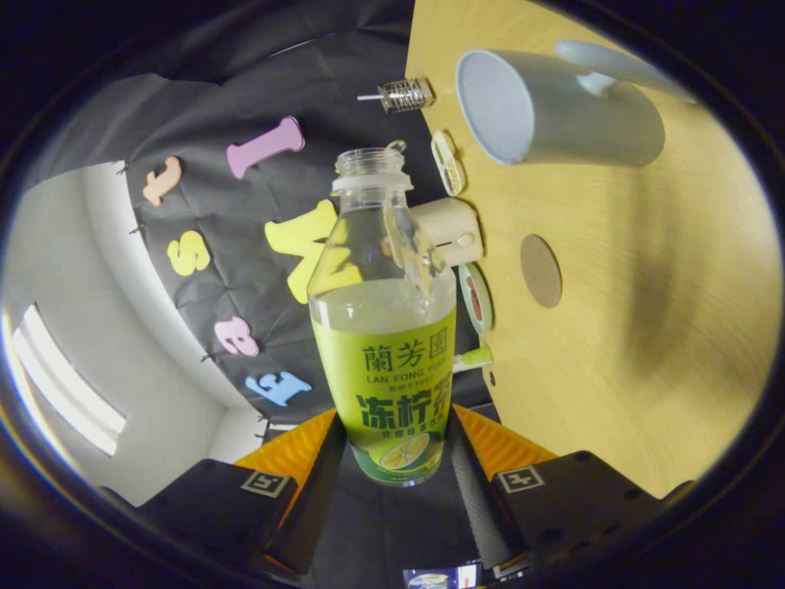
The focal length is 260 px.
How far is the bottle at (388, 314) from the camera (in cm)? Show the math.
True size: about 5.1 cm
Opposite edges: (311, 314), (455, 314)
Size in pixels = 455 - 311 = 144 px
Distance = focal length * true size / size in pixels = 260 * 5.1 / 144 = 9.2 cm
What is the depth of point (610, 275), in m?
0.168
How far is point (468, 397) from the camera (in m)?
1.062
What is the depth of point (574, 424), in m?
0.260
